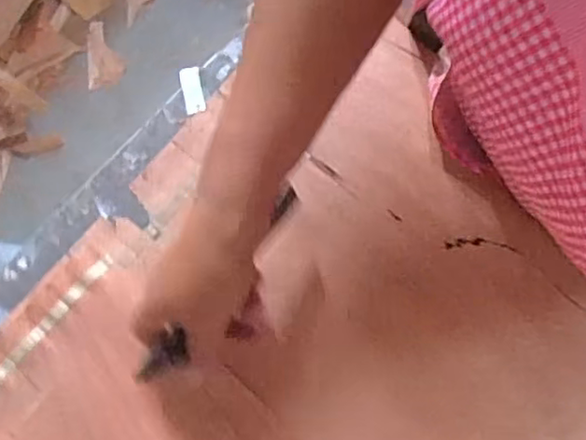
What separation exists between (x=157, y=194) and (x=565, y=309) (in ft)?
0.969

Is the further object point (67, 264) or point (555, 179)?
point (67, 264)

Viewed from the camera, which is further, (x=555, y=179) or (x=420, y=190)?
(x=420, y=190)

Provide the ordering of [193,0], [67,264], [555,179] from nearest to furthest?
[555,179] → [67,264] → [193,0]

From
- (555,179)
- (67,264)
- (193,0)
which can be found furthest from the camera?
(193,0)

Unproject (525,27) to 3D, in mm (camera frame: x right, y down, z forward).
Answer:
(85, -71, 228)

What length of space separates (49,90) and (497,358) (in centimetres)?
108.6

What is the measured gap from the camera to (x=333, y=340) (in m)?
0.439

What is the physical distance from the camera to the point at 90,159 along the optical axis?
1277 millimetres

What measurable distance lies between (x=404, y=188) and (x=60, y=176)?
100.4 centimetres

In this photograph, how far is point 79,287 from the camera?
0.430 meters

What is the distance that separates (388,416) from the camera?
440 mm

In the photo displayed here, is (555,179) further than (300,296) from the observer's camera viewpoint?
No

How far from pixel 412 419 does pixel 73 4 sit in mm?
1166

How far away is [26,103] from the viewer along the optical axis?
48.85 inches

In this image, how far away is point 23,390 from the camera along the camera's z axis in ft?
1.388

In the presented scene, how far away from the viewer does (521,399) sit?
448mm

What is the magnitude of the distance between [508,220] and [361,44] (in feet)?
0.619

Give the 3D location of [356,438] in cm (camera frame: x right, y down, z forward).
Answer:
(4.2, 14.4, 43.4)

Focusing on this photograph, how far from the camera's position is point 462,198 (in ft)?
1.495

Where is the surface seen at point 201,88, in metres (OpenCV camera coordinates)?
(-0.069, -0.098, 0.457)

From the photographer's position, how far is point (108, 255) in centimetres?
43.6

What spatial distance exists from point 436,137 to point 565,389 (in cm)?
19.2
